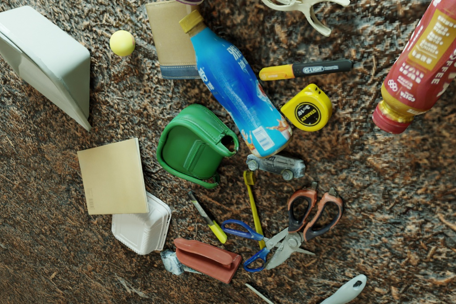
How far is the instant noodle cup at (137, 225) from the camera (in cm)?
90.6
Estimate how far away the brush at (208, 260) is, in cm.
82.5
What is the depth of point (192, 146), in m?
0.626
